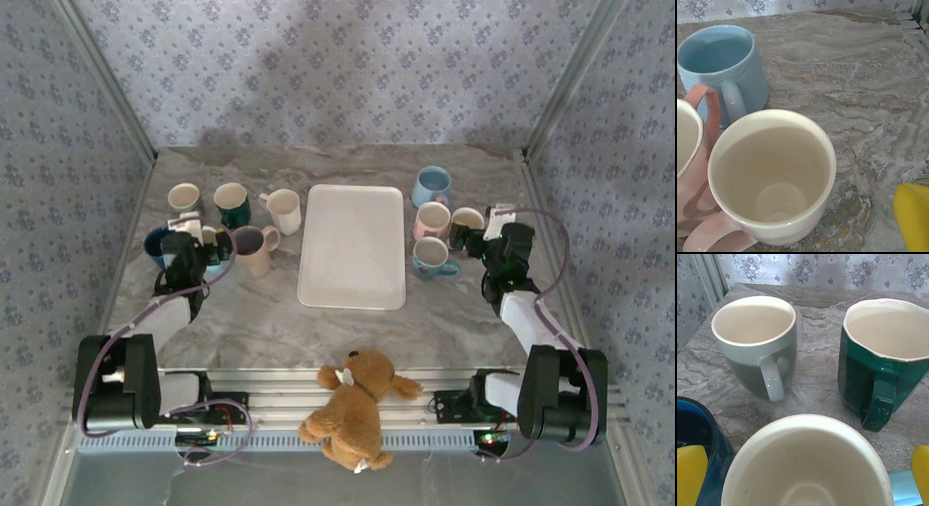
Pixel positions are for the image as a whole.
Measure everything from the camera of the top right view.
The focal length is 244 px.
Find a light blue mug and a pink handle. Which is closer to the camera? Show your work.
Light blue mug: pixel (720, 61), depth ≈ 32.0 cm
Pink handle: pixel (715, 231), depth ≈ 14.2 cm
Depths: 14.2 < 32.0
Closer to the camera: pink handle
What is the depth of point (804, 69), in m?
0.359
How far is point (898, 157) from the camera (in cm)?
25.5
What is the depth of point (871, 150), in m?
0.264
